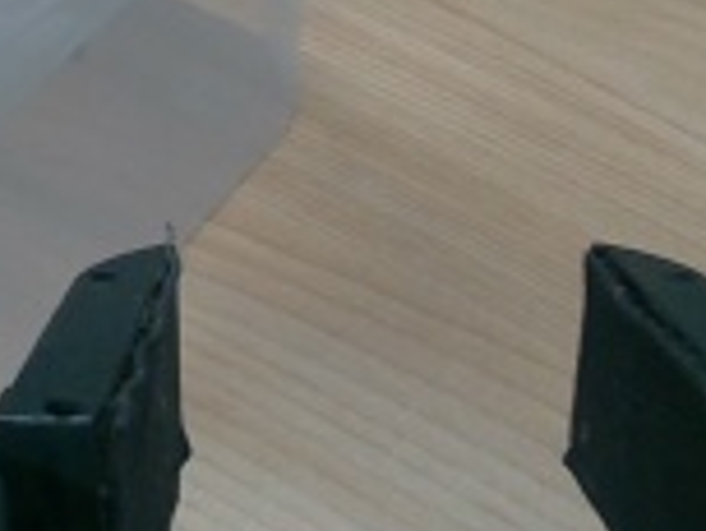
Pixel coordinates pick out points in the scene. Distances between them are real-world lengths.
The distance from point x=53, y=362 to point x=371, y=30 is 8.8 inches.
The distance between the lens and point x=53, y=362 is 3.2 inches.
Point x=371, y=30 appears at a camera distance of 11.4 inches.
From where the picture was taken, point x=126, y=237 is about 8.7 inches away.
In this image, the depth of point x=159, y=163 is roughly 8.6 inches.
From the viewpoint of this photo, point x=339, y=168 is 10.3 inches away.
